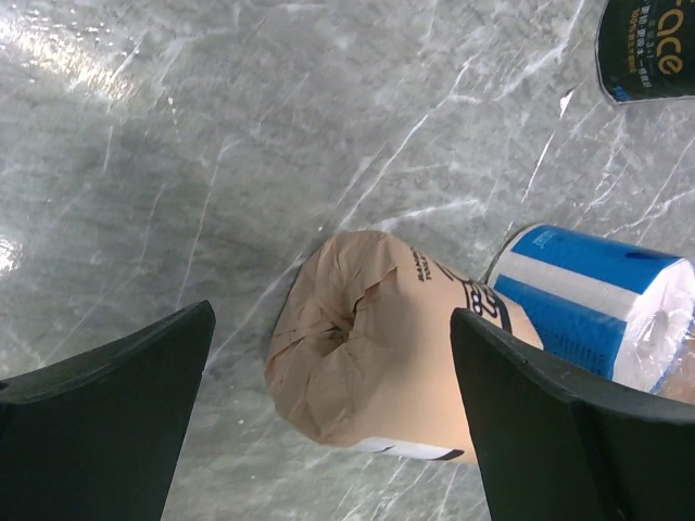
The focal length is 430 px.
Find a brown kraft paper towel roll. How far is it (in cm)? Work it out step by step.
Location: (361, 375)
Endpoints: (345, 446), (443, 266)
Span in the image = sqrt((443 - 345)^2 + (446 - 266)^2) = 205 px
Real span: about 9.1 cm
Distance = focal length * real span / span in the image = 430 * 9.1 / 205 = 19.1 cm
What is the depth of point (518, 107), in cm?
30.5
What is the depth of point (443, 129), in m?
0.275
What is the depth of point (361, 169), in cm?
25.1
